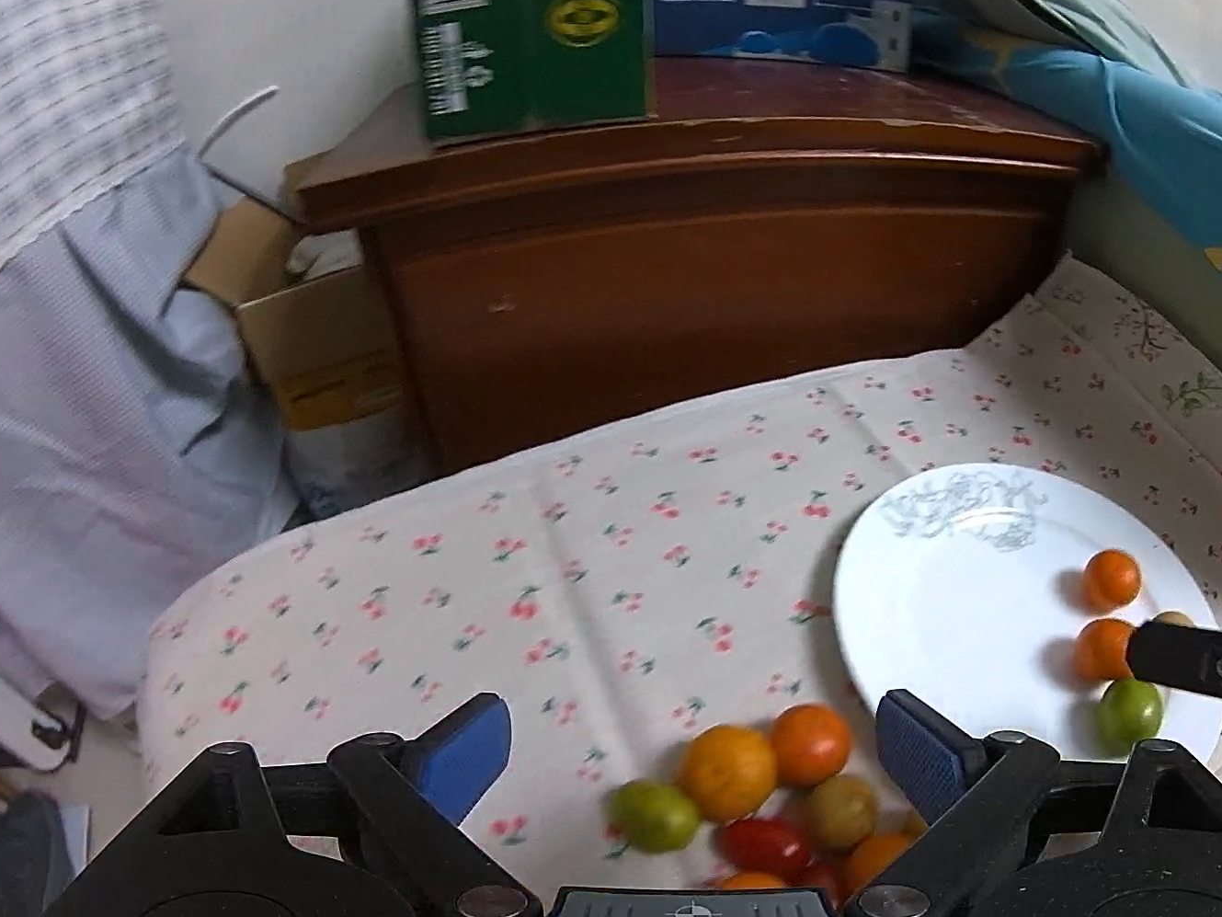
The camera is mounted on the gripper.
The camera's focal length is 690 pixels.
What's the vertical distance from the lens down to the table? 0.255 metres
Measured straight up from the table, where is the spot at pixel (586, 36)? 0.214 metres
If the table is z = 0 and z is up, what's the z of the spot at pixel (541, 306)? 0.058 metres
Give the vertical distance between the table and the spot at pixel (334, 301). 0.033 metres
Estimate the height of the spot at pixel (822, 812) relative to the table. 0.021 metres
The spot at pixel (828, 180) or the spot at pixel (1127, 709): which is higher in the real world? the spot at pixel (828, 180)
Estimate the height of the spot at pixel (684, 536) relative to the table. 0.000 metres
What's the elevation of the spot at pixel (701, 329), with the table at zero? 0.026 metres
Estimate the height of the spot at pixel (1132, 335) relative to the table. 0.067 metres
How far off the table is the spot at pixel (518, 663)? 0.000 metres
